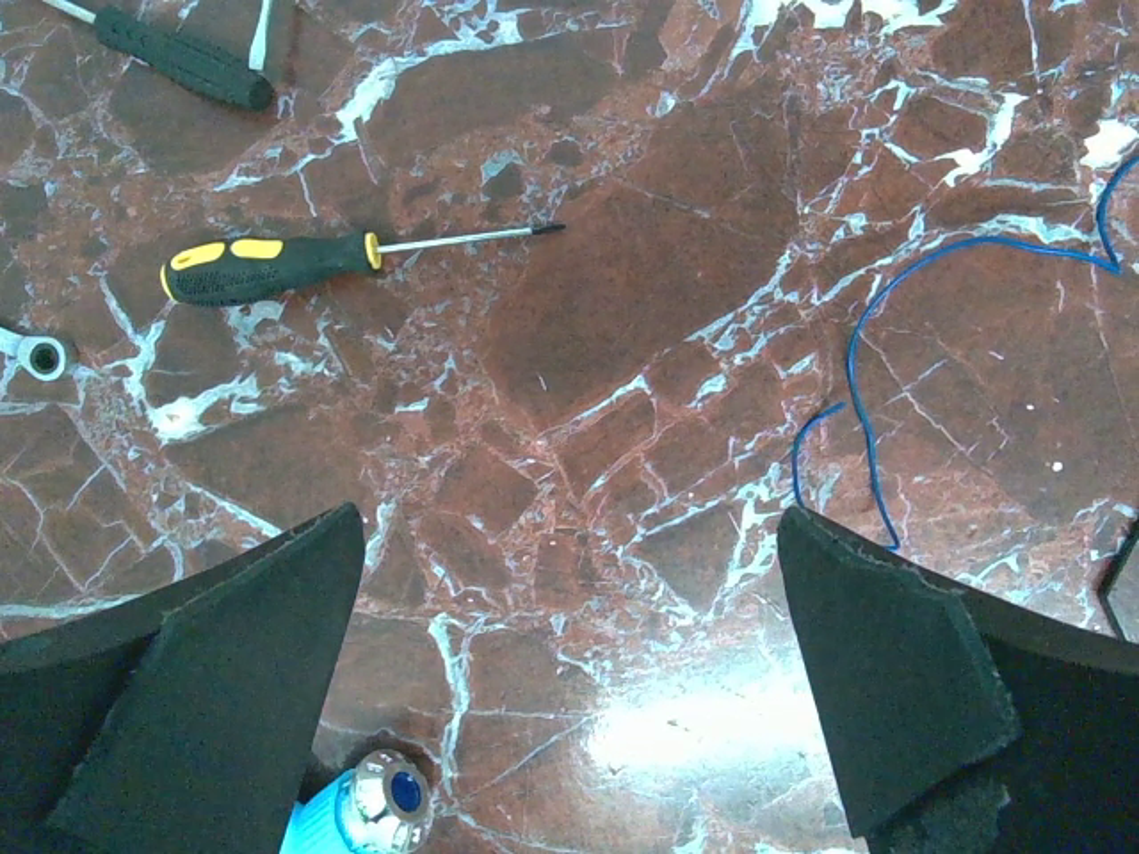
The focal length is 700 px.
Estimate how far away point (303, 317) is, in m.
0.288
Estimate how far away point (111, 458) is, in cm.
29.7
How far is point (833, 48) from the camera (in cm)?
26.6
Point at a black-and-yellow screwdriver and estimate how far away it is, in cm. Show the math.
Position in the image: (239, 271)
Opposite edges: (162, 281), (551, 232)
Apparent size = sqrt((551 - 162)**2 + (281 - 232)**2) = 392 px
True size ~ 15.2 cm
Distance from the camera = focal length * true size / apparent size = 700 * 15.2 / 392 = 27.1 cm
